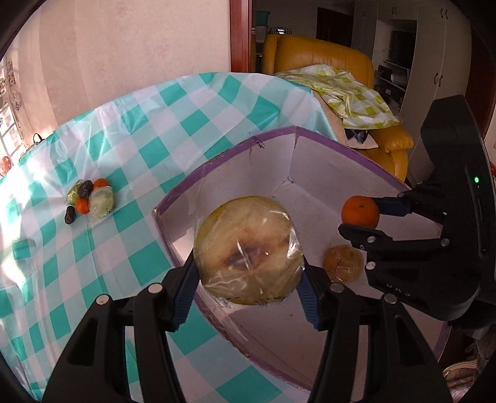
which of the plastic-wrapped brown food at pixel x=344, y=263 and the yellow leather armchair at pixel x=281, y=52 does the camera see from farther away the yellow leather armchair
